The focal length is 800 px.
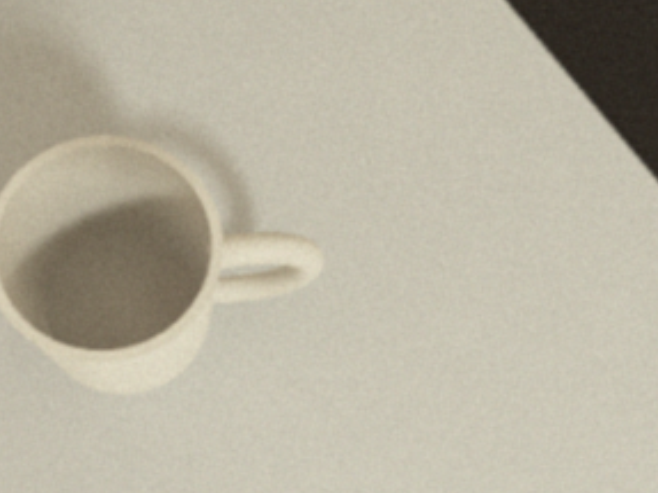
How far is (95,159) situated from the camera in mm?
237

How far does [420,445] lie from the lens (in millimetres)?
318

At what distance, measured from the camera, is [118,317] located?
1.000 feet

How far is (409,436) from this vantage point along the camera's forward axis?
318 millimetres

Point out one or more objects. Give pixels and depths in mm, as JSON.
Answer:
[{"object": "mug", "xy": [124, 260], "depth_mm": 311}]

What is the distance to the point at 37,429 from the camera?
0.292 metres
